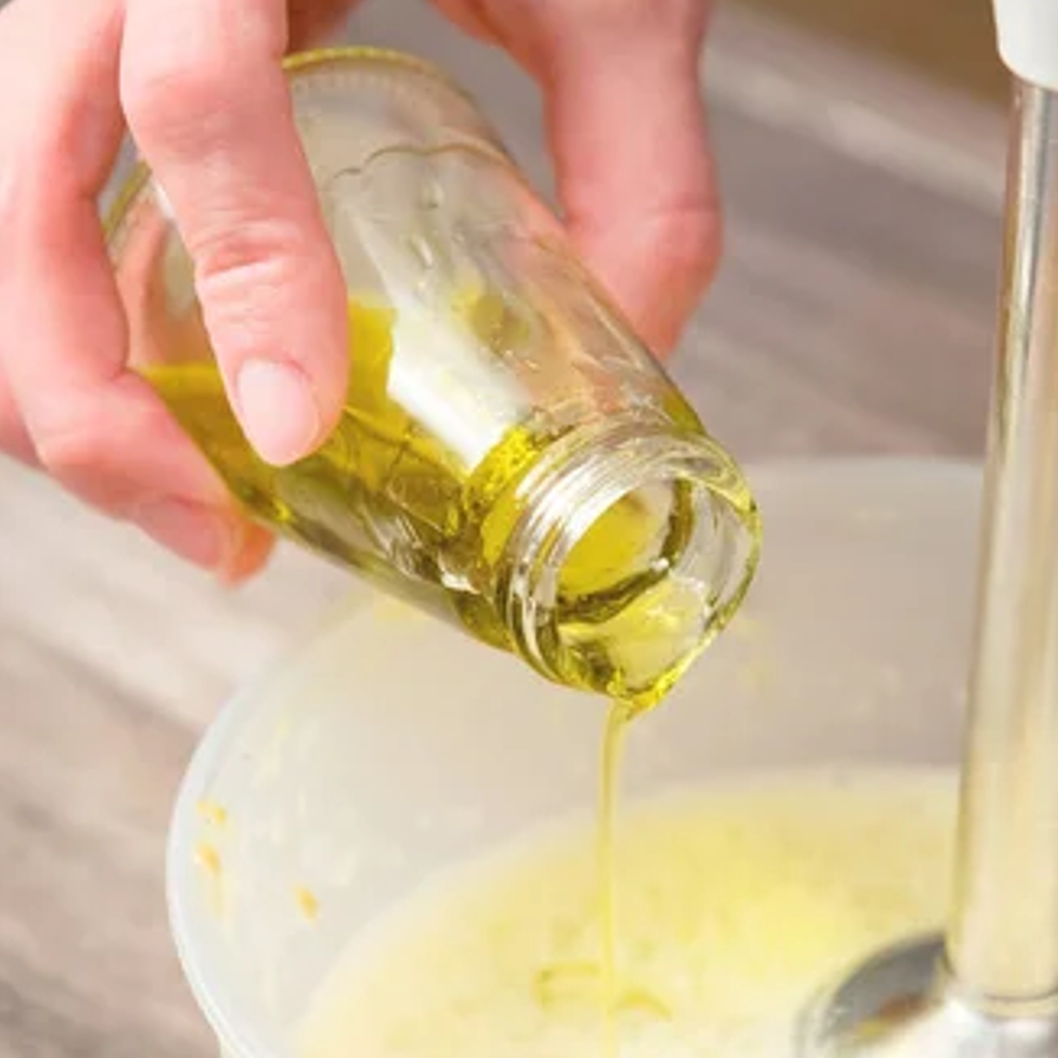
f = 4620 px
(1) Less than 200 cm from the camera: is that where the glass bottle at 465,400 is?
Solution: Yes
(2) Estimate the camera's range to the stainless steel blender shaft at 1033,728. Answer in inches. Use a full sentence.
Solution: Measured from the camera, the stainless steel blender shaft at 1033,728 is 27.6 in away.
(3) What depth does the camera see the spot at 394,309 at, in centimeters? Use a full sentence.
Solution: The camera is separated from the spot at 394,309 by 71.8 cm.
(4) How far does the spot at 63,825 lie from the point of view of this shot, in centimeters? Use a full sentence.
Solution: Along the camera's viewing axis, the spot at 63,825 is 84.4 cm out.
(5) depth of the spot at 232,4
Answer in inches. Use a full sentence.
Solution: The camera is separated from the spot at 232,4 by 28.1 in.
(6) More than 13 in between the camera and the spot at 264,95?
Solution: Yes
